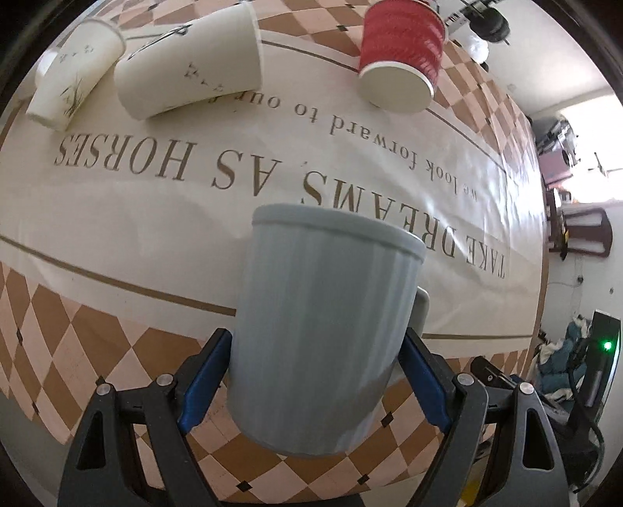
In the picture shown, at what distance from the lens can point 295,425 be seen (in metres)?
0.079

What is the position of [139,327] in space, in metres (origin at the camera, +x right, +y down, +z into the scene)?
(-0.115, 0.043, 0.124)

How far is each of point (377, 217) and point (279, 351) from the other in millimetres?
130

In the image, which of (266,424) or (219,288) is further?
(219,288)

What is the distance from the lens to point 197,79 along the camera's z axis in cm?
9.6

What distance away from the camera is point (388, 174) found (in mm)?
177

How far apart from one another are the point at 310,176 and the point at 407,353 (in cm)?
12.6

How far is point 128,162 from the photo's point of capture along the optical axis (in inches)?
4.71

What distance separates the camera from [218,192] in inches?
5.53

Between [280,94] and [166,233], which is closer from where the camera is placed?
[166,233]

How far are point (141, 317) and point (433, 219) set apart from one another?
0.242 meters

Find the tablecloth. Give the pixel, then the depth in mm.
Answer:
(117, 242), 119 mm

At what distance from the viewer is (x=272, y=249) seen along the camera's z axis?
0.274ft

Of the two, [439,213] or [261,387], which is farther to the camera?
[439,213]

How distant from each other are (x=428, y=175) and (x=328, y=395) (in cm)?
19.9

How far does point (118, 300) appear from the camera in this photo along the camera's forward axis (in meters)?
0.119

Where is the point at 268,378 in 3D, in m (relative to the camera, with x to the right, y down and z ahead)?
(-0.016, 0.043, 0.081)

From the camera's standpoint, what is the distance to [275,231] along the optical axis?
0.084m

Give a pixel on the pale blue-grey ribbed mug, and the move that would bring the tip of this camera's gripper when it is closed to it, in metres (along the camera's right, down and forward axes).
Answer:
(323, 332), offset (0.004, -0.012, -0.053)
